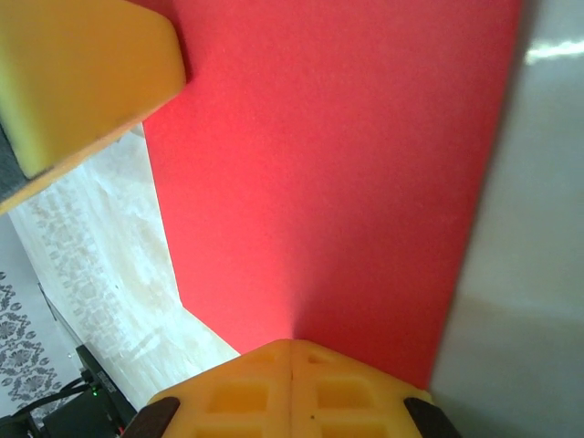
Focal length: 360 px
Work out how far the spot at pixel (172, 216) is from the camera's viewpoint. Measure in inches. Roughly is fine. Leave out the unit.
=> 5
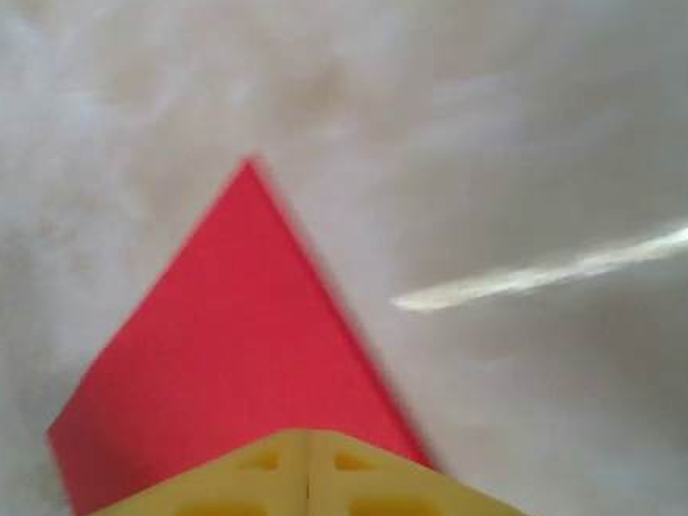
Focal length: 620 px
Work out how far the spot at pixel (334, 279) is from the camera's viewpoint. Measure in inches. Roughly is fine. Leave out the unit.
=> 5
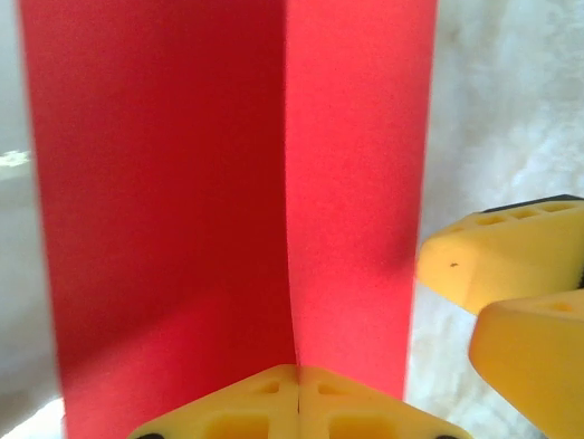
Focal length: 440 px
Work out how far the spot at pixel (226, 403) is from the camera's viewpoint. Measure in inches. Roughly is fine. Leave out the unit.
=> 3
